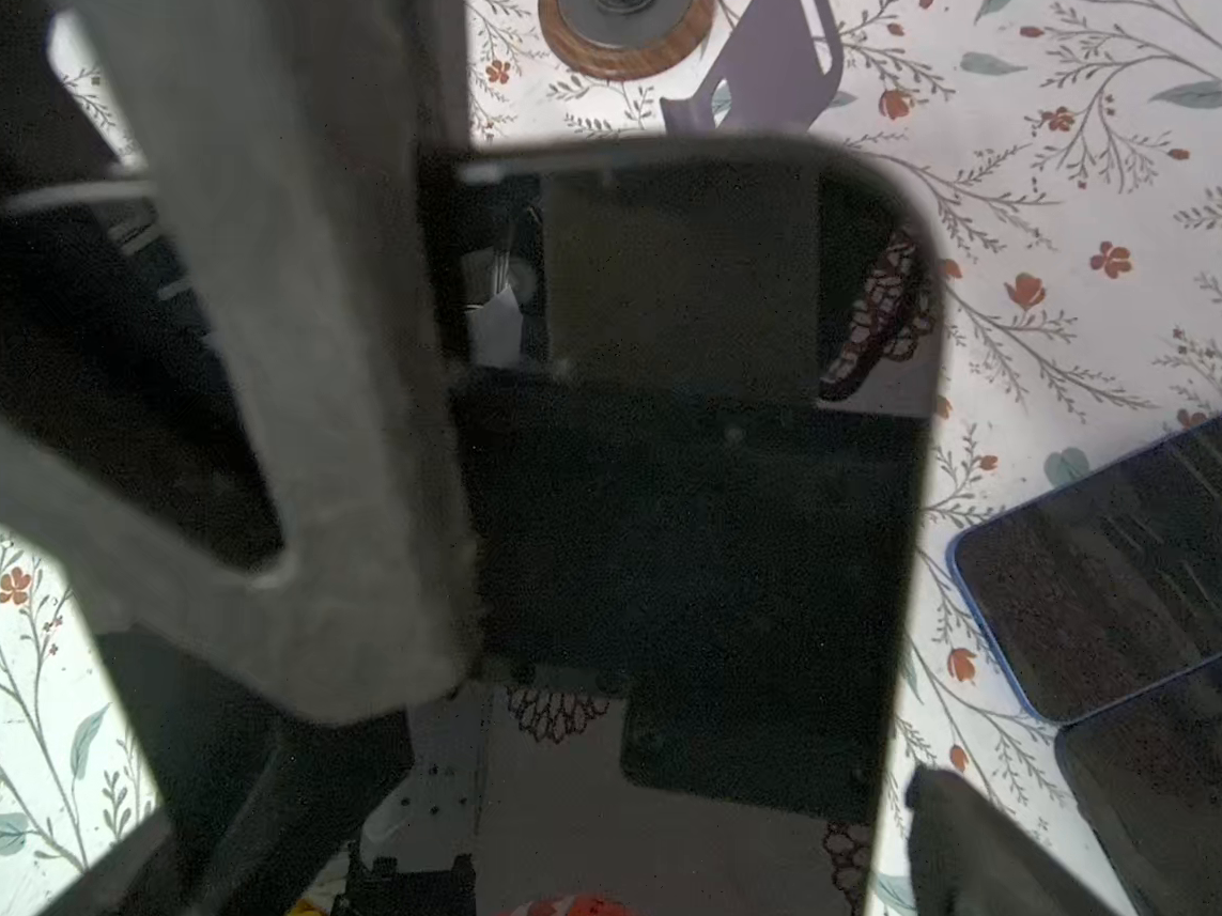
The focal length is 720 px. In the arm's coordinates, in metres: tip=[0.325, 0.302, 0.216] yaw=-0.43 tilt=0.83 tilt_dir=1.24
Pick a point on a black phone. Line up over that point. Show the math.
Black phone: at (1218, 533)
Spot straight below the gripper: (625, 729)
Error right in the image: about 0.226 m
Error up in the image: about 0.064 m
Image right, in the arm's axes = (cos(yaw), sin(yaw)) = (cos(-0.43), sin(-0.43)) = (0.909, -0.417)
Image up, in the arm's axes = (-sin(yaw), cos(yaw)) = (0.417, 0.909)
Move = error right * image right + error up * image up = 0.226 * (0.909, -0.417) + 0.064 * (0.417, 0.909) = (0.232, -0.036) m
New position = tip + move = (0.325, 0.302) + (0.232, -0.036) = (0.557, 0.266) m
Length of the move = sqrt(0.232^2 + (-0.036)^2) = 0.235 m
Lined up already (within 0.02 m)? 0.235 >= 0.02, so no
